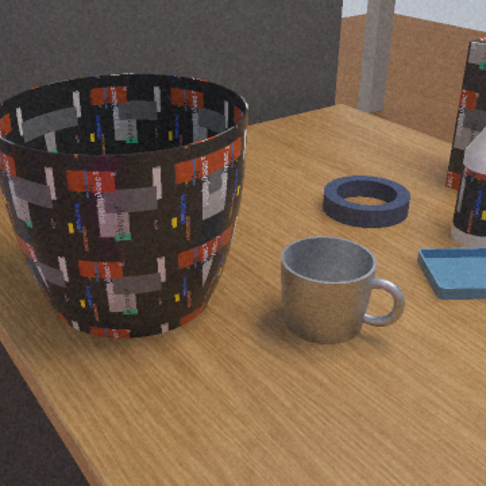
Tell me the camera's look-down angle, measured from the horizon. around 29°
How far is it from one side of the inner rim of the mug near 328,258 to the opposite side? around 8.3 centimetres
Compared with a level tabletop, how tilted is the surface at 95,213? around 87°
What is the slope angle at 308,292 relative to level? around 87°
